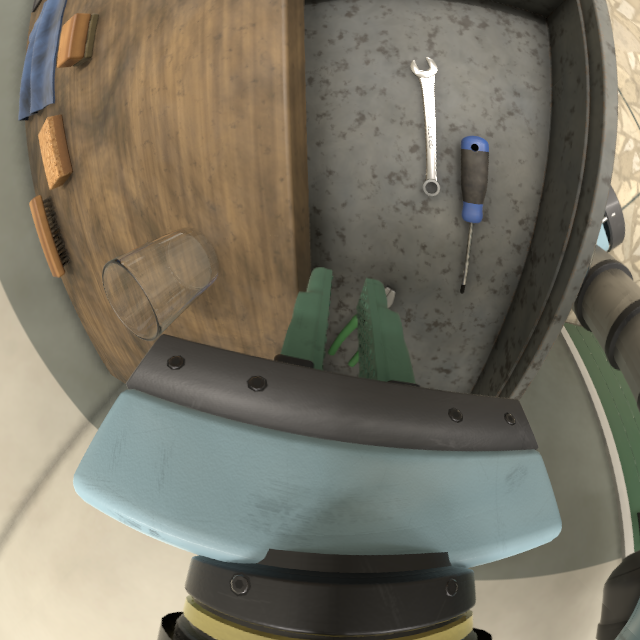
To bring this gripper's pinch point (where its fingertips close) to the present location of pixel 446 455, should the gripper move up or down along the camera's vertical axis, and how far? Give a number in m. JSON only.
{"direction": "down", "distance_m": 0.047}

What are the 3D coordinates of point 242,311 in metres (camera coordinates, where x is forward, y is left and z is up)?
(0.282, 0.082, 0.009)

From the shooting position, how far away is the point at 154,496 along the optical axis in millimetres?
34

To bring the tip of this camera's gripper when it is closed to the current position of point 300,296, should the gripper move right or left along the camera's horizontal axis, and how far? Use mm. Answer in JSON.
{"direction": "left", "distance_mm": 22}

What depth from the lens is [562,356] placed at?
2.480 feet

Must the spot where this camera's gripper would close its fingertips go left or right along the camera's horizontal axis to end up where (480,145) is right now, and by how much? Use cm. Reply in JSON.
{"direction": "right", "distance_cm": 15.1}

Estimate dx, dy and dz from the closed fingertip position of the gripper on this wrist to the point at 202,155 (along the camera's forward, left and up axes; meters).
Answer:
(0.042, 0.116, 0.125)

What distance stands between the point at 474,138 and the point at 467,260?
15.0 cm

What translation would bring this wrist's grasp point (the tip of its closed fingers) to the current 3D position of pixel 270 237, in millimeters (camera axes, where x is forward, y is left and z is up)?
(70, 56, 52)

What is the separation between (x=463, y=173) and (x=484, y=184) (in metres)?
0.03

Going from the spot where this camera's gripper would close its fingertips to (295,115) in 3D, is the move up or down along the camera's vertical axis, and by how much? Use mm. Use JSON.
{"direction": "up", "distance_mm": 136}

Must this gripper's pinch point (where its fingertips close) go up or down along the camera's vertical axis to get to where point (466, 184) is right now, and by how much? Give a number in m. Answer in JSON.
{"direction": "up", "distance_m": 0.130}

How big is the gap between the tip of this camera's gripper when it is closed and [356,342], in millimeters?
312

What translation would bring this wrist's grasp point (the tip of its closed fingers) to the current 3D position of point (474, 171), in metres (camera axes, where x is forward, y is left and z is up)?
(0.078, -0.150, 0.140)

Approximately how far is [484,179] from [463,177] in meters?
0.02

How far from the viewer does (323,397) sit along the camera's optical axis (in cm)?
6.1

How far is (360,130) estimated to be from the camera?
26.9 cm

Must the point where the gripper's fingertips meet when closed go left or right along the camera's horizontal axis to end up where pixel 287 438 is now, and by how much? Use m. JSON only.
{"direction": "left", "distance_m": 0.020}

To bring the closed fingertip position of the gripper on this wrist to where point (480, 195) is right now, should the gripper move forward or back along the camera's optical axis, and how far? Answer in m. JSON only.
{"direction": "forward", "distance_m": 0.092}

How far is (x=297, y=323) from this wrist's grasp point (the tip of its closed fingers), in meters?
0.06
